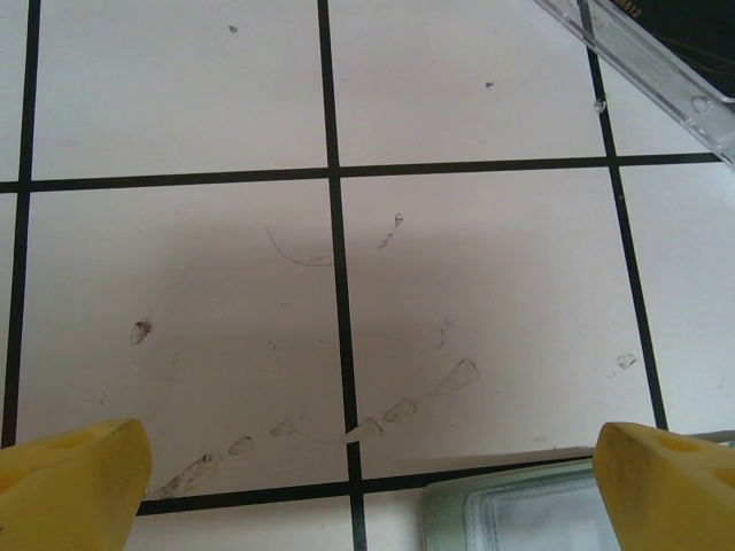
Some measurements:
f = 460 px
(1) Estimate the real-world distance between the surface at <159, 173> and the surface at <403, 53>. (Unit: centimeters)
Solution: About 9.6 centimetres.
(2) How far from the surface at <433, 196> is the surface at <225, 311> (centimeters)?
Solution: About 7.8 centimetres.
(3) Say which is more distant from the camera: the surface at <403, 53> or the surface at <225, 311>.
Solution: The surface at <403, 53>.
(4) What's the distance to the surface at <480, 246> from the camera position (centimeters)?
Solution: About 15.2 centimetres.
(5) For this image, determine the depth of the surface at <204, 323>. (Unit: centimeters)
Solution: About 14.1 centimetres.
(6) How far away from the viewer does the surface at <159, 173> sit (centimeters)?
Solution: About 14.9 centimetres.
(7) Could you estimate how far the surface at <433, 196> is from the camera (centimeters)?
Solution: About 15.4 centimetres.
